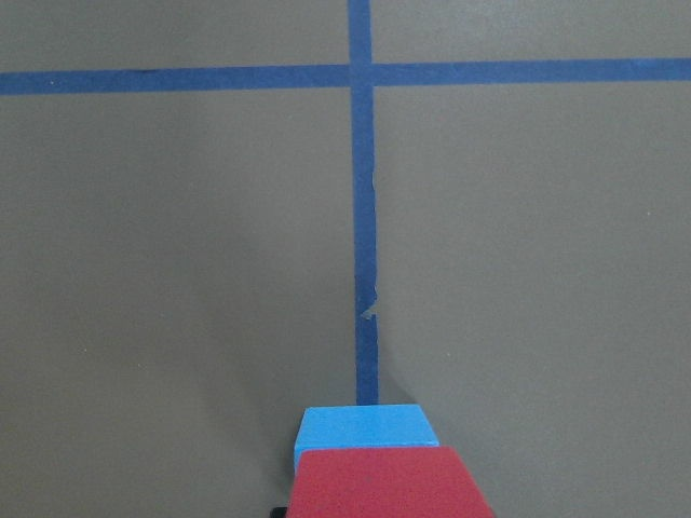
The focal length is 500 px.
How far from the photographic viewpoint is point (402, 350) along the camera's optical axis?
22.2cm

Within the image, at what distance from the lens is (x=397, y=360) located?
22.2cm

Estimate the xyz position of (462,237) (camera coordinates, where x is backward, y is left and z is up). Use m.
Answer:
(-0.222, -0.052, 0.010)

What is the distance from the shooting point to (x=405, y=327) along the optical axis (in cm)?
22.2

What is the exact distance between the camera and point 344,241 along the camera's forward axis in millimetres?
222

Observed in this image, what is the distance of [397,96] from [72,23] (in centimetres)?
14.8

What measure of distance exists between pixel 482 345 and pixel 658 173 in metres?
0.110

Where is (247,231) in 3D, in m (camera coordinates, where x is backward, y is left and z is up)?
(-0.221, 0.043, 0.013)

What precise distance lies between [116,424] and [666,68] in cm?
29.1

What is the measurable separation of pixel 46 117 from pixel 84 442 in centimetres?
14.5

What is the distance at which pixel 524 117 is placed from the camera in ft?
0.729

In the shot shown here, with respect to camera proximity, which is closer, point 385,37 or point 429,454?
point 429,454

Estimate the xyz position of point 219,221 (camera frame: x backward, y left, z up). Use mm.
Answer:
(-221, 56, 17)

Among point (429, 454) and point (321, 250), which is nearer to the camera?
point (429, 454)

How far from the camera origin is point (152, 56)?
0.221m

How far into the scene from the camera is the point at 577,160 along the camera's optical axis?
8.75 inches

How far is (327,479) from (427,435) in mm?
51

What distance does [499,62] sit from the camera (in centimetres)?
22.2

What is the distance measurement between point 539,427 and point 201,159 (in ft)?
0.627

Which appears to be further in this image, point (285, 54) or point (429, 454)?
point (285, 54)

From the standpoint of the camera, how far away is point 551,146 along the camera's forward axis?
222 millimetres
